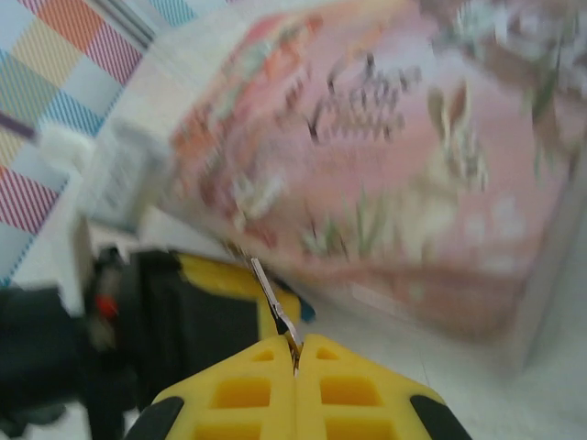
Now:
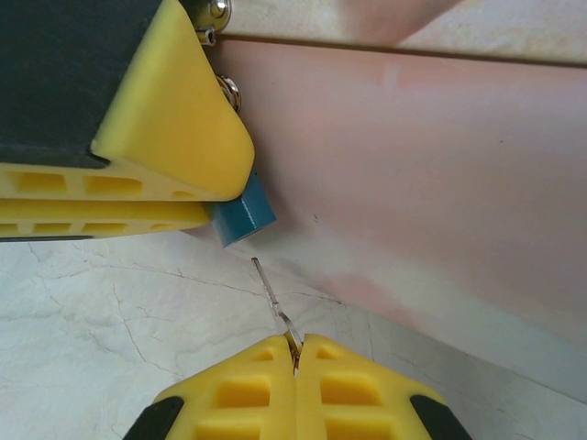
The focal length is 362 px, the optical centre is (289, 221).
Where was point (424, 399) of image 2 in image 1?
on the gripper
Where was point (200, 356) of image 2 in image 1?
hidden
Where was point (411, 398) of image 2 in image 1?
on the gripper
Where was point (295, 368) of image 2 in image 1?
on the gripper
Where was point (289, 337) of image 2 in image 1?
on the gripper
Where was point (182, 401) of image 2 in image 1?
on the gripper
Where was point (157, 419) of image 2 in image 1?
on the gripper
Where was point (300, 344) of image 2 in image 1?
on the gripper
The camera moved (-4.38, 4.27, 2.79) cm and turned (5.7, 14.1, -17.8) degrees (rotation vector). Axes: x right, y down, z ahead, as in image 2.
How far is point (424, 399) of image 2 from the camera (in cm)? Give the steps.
Match in image 1: it moves with the camera, so can't triangulate
Depth by eye ~ 6.2 cm
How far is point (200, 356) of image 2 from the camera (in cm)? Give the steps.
Match in image 1: hidden, so can't triangulate
Depth by eye ~ 18.2 cm
